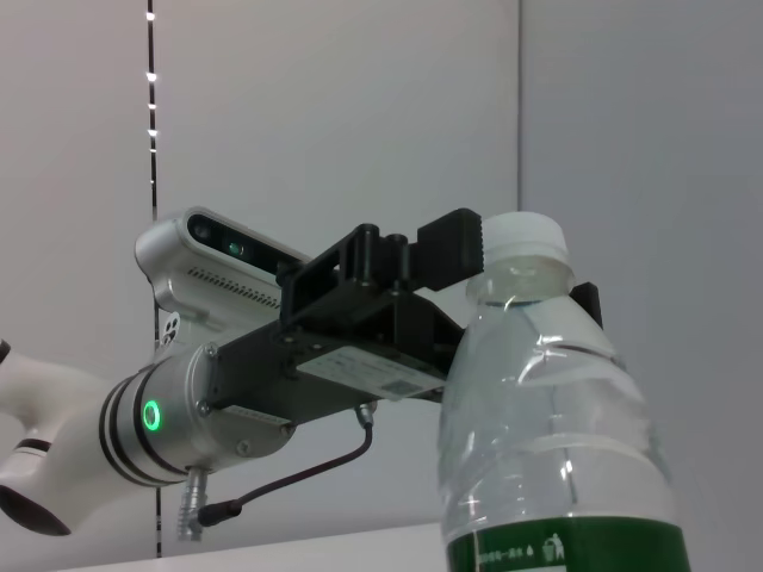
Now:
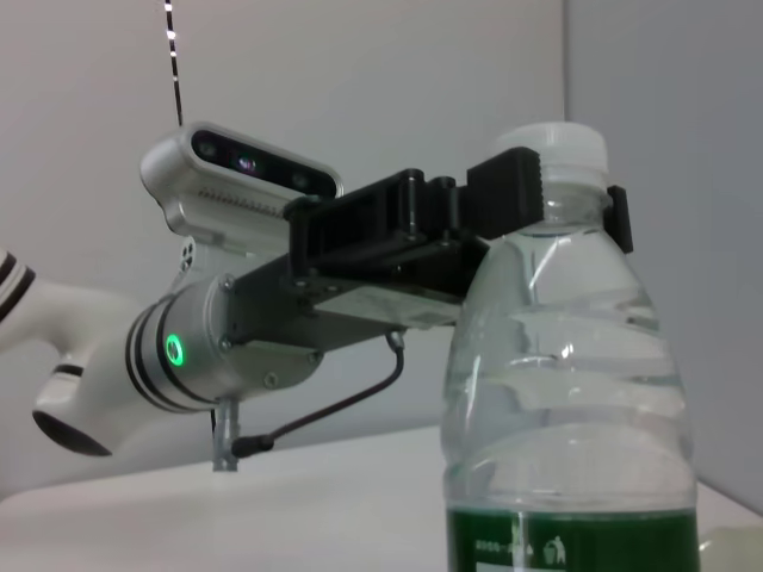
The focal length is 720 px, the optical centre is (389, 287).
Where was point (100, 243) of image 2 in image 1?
[62, 328]
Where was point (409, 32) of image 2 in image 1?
[378, 146]
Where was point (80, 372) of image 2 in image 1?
[46, 446]
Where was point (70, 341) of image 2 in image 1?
[38, 415]
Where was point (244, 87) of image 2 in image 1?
[220, 186]
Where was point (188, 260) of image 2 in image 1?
[172, 334]
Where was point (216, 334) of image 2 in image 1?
[196, 398]
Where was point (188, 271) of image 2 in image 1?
[171, 344]
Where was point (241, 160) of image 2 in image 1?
[231, 245]
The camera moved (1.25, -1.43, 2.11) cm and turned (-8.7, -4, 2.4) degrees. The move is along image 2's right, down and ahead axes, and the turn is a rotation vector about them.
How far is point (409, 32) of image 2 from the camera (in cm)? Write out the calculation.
Match in image 1: (378, 146)
Lens distortion: small
With the camera's turn undone = (378, 146) rotated by (8.7, 4, -2.4) degrees = (420, 27)
Shift in x = 420 - 409 = 11 px
Pixels from centre = 420 - 389 = 31 px
Depth = (focal length * move right - pixels from centre * move ahead) / shift = (720 * 1.25 - 31 * 2.11) / 11 = (900 - 65.41) / 11 = 834.59 / 11 = 75.9 cm
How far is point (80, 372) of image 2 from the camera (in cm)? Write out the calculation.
Match in image 1: (46, 446)
Lens distortion: small
With the camera's turn undone = (46, 446) rotated by (8.7, 4, -2.4) degrees = (117, 344)
Shift in x = 117 - 80 = 37 px
Pixels from centre = 117 - 389 = -272 px
Depth = (focal length * move right - pixels from centre * move ahead) / shift = (720 * 1.25 - (-272) * 2.11) / 37 = (900 - (-573.92)) / 37 = 1473.92 / 37 = 39.8 cm
